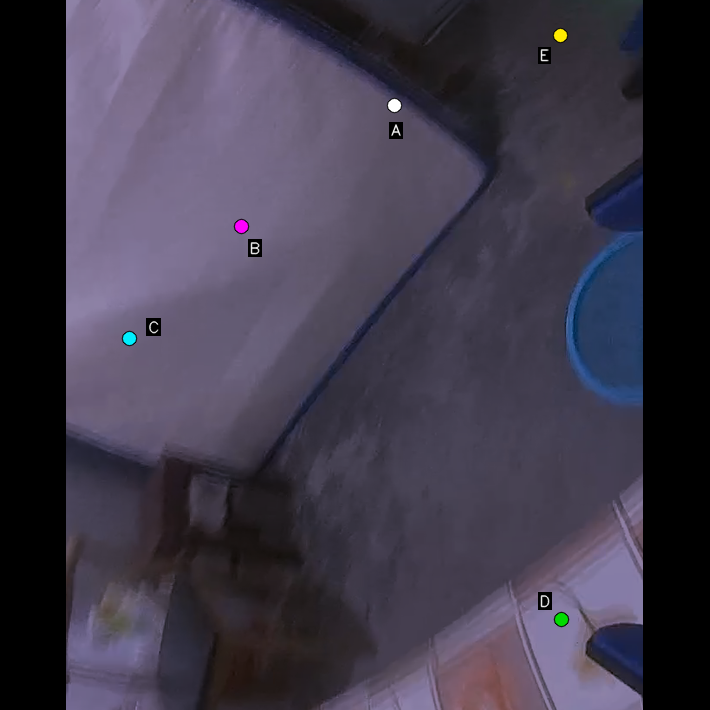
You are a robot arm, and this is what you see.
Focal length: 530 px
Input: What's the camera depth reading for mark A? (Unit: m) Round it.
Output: 1.2m from the camera.
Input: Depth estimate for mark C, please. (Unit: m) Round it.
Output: Looks like 1.5m.
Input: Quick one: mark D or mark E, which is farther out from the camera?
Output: Farther: mark E
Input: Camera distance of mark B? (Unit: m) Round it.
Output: 1.3m or so.
